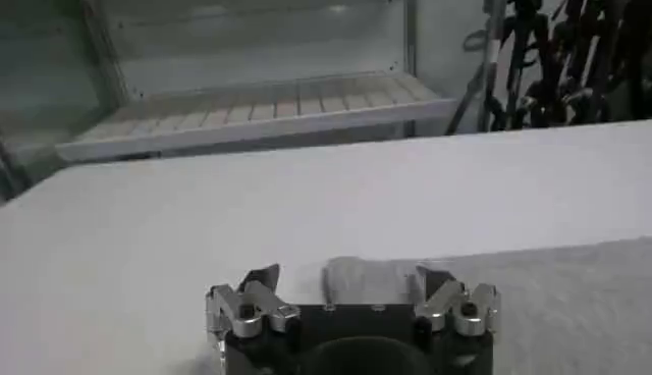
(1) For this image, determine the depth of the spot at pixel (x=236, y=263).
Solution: Around 0.253 m
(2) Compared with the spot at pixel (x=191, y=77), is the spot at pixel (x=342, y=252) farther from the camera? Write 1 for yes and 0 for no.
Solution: 0
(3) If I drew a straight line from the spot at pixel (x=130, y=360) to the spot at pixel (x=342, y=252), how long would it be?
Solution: Around 0.148 m
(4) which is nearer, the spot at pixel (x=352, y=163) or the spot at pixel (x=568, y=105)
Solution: The spot at pixel (x=352, y=163)
